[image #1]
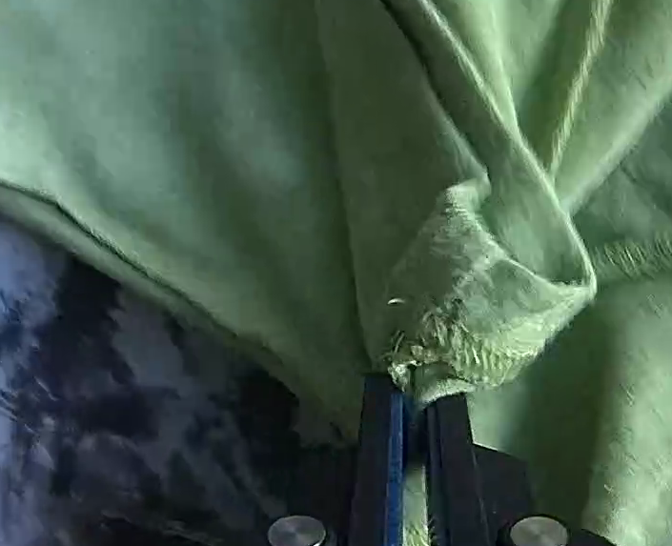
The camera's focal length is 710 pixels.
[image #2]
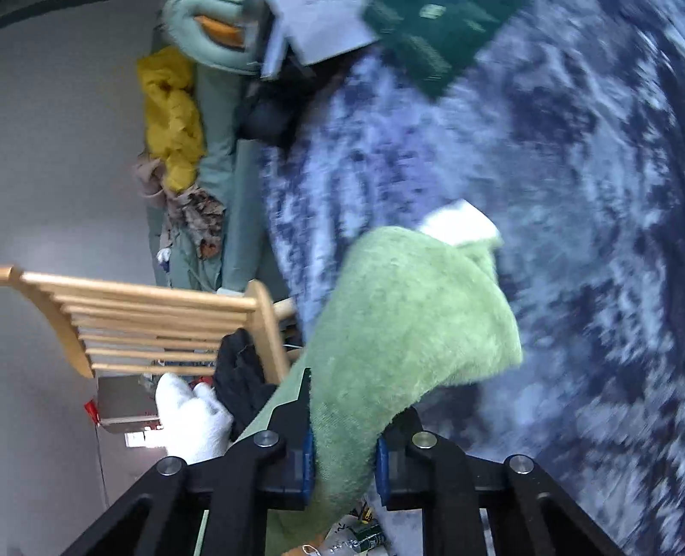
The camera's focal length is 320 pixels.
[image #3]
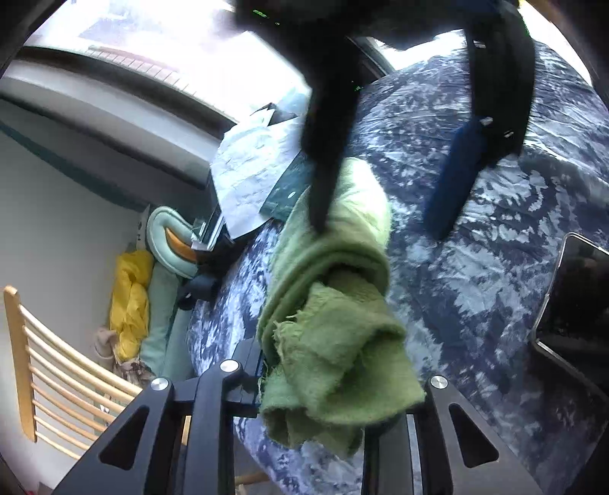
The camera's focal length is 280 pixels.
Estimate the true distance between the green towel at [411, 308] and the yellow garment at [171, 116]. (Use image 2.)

Somewhere around 90.0 cm.

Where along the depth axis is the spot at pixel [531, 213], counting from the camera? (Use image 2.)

Depth: 12.4 cm.

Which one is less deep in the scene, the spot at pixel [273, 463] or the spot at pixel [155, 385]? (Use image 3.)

The nearer one is the spot at pixel [155, 385].

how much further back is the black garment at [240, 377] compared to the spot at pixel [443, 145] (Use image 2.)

It's 24.6 cm farther away.

